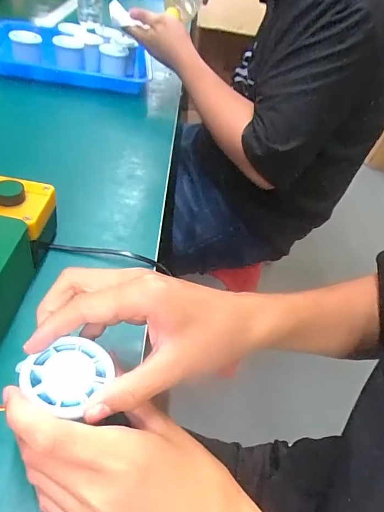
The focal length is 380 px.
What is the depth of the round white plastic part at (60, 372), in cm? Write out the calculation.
Endpoints: (92, 340), (40, 404)
True size ≈ 5.2 cm
Size in pixels = sqrt((92 - 40)^2 + (404 - 340)^2) = 82 px
Distance from the camera = focal length * true size / size in pixels = 380 * 5.2 / 82 = 24.1 cm
